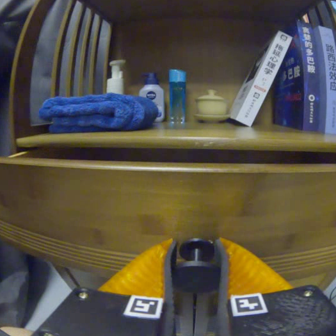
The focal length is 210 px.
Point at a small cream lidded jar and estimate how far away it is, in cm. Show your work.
Position in the image: (211, 105)
Endpoints: (195, 106), (228, 106)
Apparent size = 228 - 195 = 33 px
Real size: about 7.0 cm
Distance from the camera = focal length * real size / apparent size = 210 * 7.0 / 33 = 44.5 cm
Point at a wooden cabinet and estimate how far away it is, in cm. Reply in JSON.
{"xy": [199, 6], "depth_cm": 39.2}
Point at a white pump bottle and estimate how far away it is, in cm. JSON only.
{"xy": [116, 77], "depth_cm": 44.1}
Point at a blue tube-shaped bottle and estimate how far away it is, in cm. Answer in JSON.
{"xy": [177, 94], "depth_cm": 44.2}
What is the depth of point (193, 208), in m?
0.149
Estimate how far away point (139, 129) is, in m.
0.298
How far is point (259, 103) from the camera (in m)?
0.364
